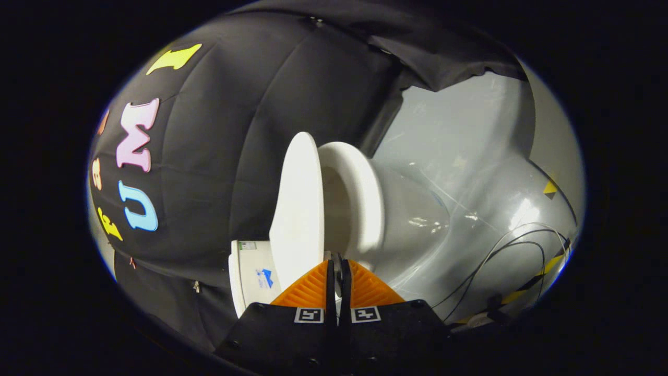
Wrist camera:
- Is there a glossy grey floor in this image? Reply YES or NO.
- YES
